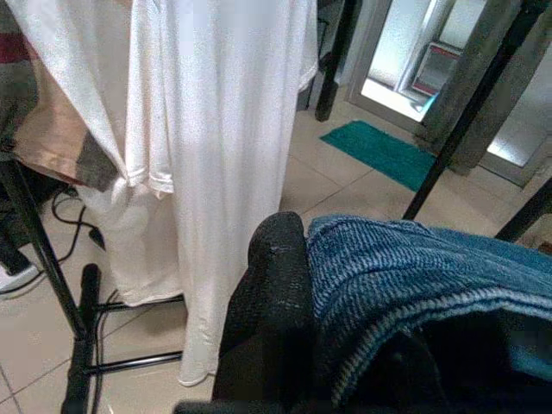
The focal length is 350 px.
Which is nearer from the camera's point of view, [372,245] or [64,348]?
[372,245]

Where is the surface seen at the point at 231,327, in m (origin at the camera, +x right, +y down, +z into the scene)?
(-0.010, 0.025, 0.072)

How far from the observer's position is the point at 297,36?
1.581 ft

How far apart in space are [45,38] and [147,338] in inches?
26.32

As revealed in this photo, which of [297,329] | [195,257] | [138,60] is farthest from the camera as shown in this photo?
[195,257]

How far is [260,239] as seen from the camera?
0.260 feet

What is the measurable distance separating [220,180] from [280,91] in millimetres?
168

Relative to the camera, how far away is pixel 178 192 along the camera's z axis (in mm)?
390

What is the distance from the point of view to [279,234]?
0.077 meters

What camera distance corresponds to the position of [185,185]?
1.281ft

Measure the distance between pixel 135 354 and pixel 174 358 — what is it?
8.4cm

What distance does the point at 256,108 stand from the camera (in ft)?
1.579

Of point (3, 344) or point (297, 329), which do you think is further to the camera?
point (3, 344)

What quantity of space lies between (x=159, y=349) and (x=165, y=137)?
1.881 ft

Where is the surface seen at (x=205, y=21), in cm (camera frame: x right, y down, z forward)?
(-6.8, -17.4, 32.4)

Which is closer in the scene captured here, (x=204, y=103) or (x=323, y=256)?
(x=323, y=256)

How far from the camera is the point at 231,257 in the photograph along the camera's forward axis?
566 millimetres

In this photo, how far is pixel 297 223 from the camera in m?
0.083

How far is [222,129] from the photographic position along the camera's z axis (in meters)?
0.417

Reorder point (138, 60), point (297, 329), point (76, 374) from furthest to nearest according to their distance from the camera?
point (76, 374)
point (138, 60)
point (297, 329)

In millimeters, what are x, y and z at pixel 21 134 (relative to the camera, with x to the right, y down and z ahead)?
(-200, -56, 270)

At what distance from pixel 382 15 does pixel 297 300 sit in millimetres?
1723
